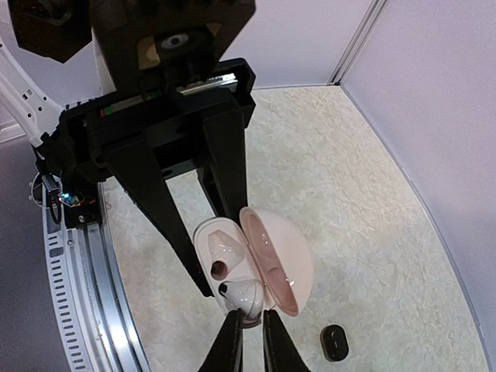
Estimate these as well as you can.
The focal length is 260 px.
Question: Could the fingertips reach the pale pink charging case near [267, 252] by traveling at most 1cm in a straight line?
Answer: No

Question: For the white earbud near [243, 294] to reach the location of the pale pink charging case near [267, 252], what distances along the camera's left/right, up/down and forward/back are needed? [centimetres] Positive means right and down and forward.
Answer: 0.9, -1.7, 0.1

